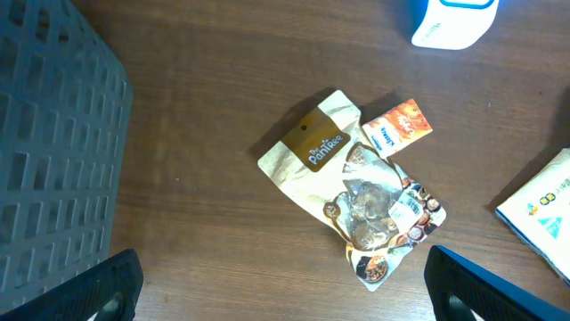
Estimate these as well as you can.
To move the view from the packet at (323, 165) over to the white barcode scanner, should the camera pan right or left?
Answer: right
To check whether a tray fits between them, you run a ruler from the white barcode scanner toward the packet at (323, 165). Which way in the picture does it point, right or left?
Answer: left
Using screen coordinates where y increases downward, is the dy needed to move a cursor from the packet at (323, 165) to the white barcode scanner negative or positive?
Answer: negative
